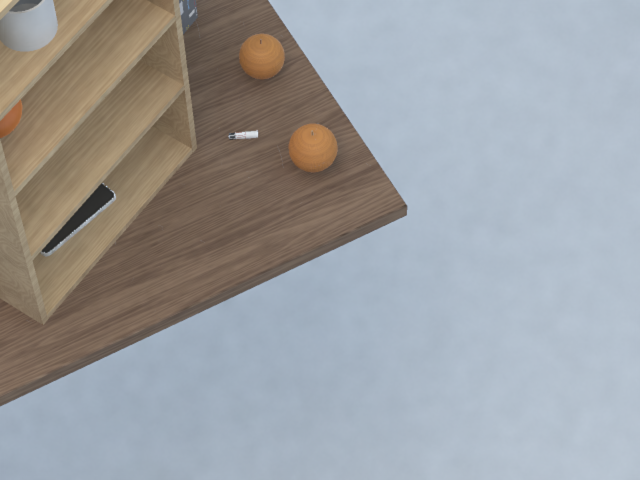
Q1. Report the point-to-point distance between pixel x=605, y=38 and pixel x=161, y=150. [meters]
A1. Approx. 1.56 metres.

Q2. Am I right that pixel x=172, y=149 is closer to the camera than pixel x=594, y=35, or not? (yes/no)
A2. Yes.

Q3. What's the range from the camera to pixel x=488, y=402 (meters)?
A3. Approx. 3.91 metres.

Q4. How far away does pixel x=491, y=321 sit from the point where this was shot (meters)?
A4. Approx. 4.00 metres.

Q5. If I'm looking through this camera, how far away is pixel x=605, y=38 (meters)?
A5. Approx. 4.36 metres.

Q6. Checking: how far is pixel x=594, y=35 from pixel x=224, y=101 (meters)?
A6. Approx. 1.44 metres.

